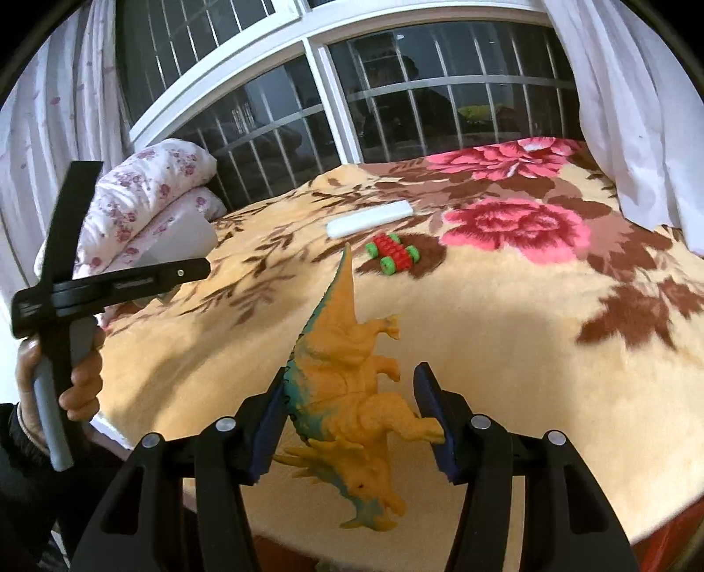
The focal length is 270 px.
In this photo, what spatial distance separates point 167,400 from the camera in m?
0.18

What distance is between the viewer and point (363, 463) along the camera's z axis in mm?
79

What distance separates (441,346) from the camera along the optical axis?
0.17 metres

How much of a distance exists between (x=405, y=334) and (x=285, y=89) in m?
0.84

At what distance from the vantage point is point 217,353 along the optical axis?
22.0 cm

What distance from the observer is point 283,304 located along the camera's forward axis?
289mm

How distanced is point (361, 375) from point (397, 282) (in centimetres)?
19.0

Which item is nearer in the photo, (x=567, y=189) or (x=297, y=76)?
(x=567, y=189)

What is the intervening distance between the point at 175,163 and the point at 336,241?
59.0cm

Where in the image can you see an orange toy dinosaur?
[348, 374]

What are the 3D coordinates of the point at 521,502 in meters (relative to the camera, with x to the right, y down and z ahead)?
(0.074, 0.088, 0.079)

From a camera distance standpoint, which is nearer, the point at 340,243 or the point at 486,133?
the point at 340,243

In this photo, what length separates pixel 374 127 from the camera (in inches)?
25.81

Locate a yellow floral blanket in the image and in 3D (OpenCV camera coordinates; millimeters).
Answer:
[506, 330], at (104, 17, 164)

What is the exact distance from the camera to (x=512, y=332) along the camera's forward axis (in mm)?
160

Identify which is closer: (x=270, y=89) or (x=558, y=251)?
(x=558, y=251)

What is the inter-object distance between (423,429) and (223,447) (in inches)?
2.38

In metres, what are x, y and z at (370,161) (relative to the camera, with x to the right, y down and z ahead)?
(0.047, -0.433, 0.733)

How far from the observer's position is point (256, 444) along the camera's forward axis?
69 mm
